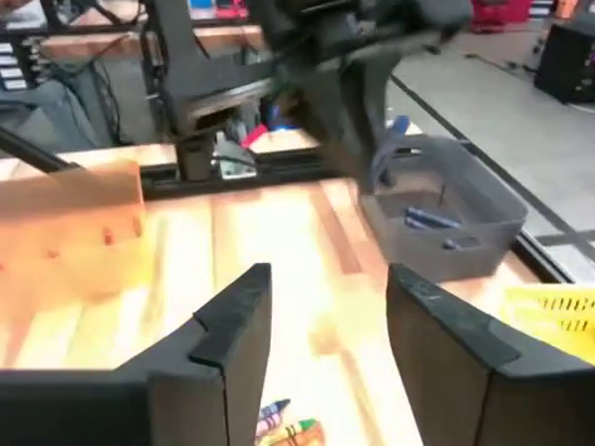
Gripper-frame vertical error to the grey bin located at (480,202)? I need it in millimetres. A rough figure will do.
Move 101 millimetres down.

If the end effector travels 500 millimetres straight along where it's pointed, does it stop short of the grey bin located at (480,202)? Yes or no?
No.

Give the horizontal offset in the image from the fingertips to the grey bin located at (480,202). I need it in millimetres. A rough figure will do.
Roughly 212 millimetres to the right.

